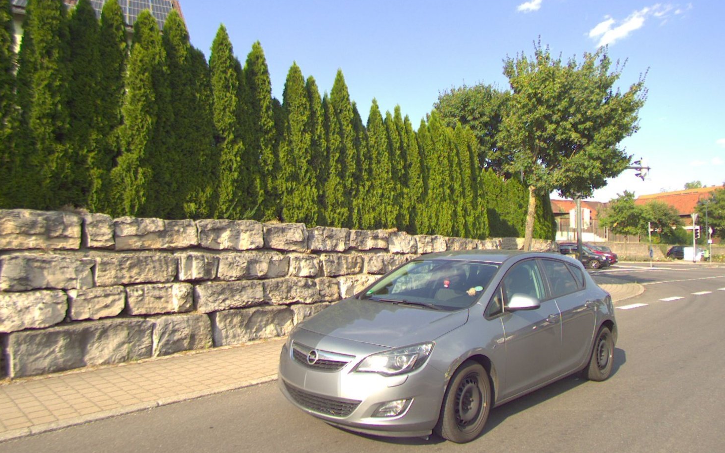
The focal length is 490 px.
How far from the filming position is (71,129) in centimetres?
647

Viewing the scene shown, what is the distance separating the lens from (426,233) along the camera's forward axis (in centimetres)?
1187

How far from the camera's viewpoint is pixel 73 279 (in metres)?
5.89

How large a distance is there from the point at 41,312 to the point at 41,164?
6.12 ft

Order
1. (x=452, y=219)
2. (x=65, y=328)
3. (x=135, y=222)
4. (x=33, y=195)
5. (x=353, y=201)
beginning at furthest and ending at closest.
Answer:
1. (x=452, y=219)
2. (x=353, y=201)
3. (x=135, y=222)
4. (x=33, y=195)
5. (x=65, y=328)

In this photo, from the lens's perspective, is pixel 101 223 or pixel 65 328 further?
pixel 101 223

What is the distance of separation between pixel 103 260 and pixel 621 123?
14.8 metres

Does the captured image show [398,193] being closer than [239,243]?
No

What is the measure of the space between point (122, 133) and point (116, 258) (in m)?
1.77

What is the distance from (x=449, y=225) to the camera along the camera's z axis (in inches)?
512

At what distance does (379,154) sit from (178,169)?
5022mm

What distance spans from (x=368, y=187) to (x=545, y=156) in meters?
8.88

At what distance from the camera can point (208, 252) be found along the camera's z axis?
292 inches

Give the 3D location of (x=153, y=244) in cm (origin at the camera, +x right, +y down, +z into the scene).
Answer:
(-298, 25, 685)

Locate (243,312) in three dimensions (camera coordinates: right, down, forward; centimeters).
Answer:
(-183, 127, 739)

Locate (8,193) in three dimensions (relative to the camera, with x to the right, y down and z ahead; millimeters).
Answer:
(-4279, -386, 5748)

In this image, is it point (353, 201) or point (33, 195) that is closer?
point (33, 195)

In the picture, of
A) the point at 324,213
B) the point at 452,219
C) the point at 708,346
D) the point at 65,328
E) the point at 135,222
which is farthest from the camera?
the point at 452,219

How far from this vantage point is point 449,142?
45.2 ft

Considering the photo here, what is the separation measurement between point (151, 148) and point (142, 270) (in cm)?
182

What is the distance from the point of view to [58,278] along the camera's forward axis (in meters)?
5.77

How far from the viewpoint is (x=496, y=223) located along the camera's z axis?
1844cm

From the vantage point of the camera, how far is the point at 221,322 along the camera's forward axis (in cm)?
709
